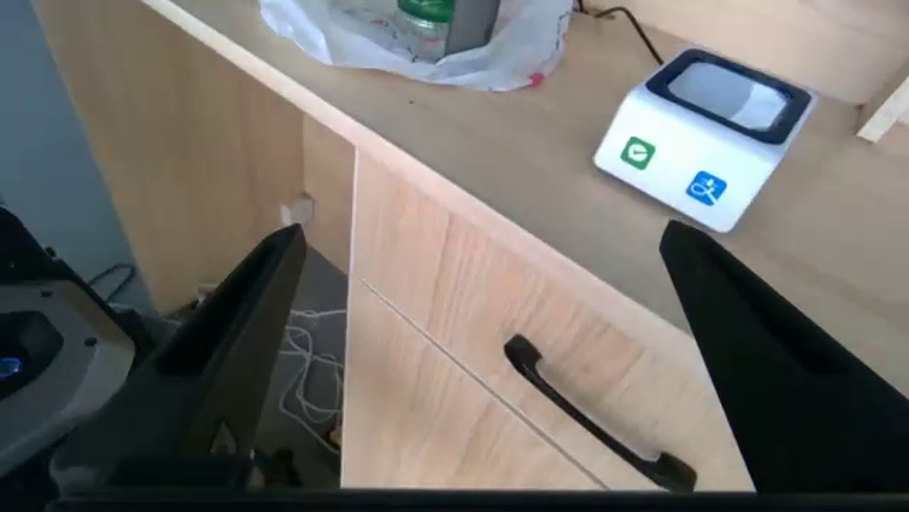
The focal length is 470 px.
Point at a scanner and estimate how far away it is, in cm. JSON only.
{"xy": [705, 135], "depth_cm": 27.2}
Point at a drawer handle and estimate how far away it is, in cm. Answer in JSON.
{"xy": [581, 417], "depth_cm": 30.1}
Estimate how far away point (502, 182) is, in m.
0.300
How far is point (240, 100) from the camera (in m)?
1.076
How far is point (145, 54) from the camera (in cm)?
87.4
